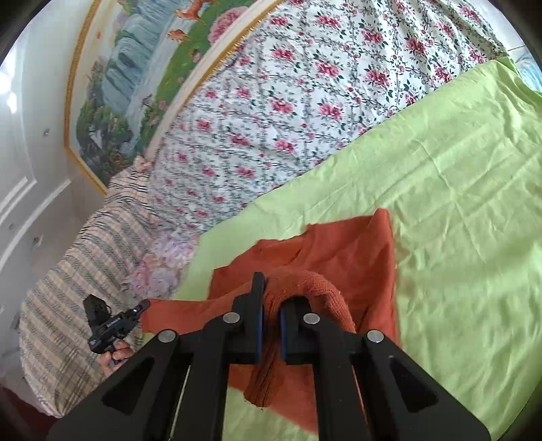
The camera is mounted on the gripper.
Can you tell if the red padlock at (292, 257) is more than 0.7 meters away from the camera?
No red padlock in view, so I can't say.

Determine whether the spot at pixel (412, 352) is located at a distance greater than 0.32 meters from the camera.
No

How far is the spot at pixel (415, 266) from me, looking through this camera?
~0.194 meters

